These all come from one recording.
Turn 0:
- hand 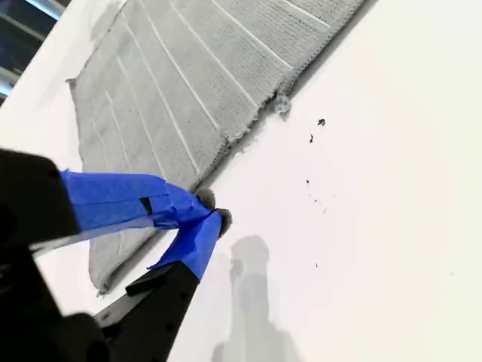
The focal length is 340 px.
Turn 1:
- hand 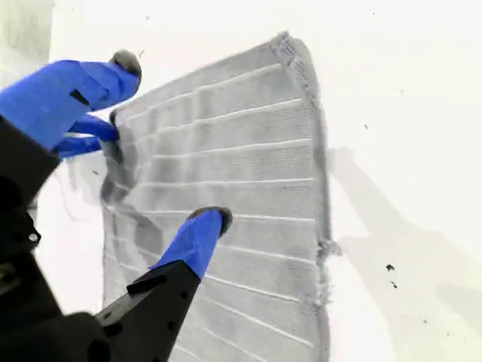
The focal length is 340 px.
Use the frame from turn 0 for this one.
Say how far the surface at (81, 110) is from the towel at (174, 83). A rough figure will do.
Just about 18 centimetres.

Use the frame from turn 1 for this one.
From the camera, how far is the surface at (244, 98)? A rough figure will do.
About 26 centimetres from the camera.

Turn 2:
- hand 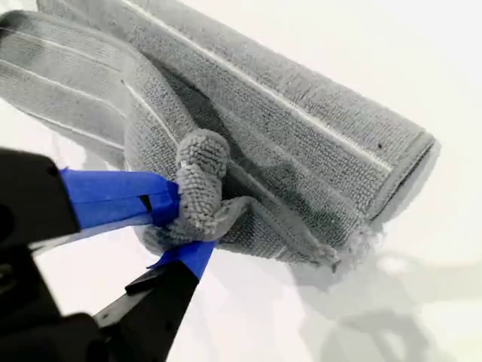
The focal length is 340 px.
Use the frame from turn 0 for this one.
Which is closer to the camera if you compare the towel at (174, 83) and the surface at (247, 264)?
The closer one is the surface at (247, 264).

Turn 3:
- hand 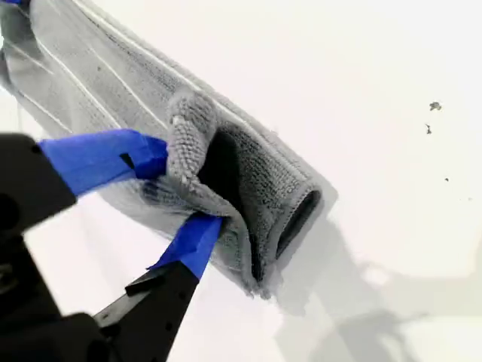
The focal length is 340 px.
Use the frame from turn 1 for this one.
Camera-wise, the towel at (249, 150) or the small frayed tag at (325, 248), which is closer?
Pretty sure it's the small frayed tag.

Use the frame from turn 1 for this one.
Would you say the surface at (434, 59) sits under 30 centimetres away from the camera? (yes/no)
yes

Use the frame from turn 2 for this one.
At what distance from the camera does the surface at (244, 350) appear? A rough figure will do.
21 centimetres or so.

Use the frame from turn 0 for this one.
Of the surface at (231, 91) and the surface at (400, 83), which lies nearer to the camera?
The surface at (400, 83) is the nearer one.

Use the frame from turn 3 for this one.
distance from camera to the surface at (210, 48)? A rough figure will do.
I'd say 19 centimetres.

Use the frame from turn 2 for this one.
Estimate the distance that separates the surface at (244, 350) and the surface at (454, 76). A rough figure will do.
I get 19 centimetres.

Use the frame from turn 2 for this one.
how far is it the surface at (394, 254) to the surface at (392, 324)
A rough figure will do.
Roughly 3 centimetres.

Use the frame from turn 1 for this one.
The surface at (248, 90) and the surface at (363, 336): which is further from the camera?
the surface at (248, 90)

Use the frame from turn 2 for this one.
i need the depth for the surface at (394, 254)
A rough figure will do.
16 centimetres or so.

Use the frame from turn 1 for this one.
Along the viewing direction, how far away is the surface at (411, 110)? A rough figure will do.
18 centimetres from the camera.

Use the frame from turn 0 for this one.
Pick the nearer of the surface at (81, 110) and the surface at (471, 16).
the surface at (471, 16)

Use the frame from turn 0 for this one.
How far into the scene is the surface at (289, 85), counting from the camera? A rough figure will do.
It's about 18 centimetres away.

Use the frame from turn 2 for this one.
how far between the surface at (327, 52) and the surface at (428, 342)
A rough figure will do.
It comes to 15 centimetres.

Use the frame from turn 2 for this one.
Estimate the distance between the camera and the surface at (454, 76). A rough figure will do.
Roughly 15 centimetres from the viewpoint.

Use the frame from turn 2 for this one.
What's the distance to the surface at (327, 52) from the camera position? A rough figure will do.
Looks like 18 centimetres.

